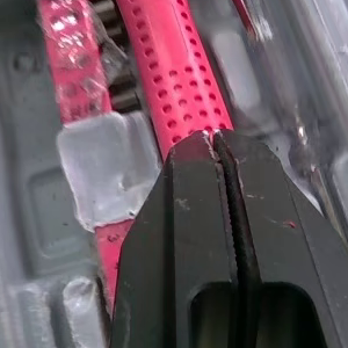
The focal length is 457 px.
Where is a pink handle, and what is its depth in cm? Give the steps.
Pixel: (160, 38)
Edges: (135, 54), (198, 33)
Apparent size = √((198 - 135)² + (54 - 33)²) = 66 px
Real size ≈ 2.0 cm
Depth = focal length · real size / apparent size = 457 · 2.0 / 66 = 13.8 cm
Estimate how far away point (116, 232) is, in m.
0.130
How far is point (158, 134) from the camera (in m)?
0.135
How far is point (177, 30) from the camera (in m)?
0.139
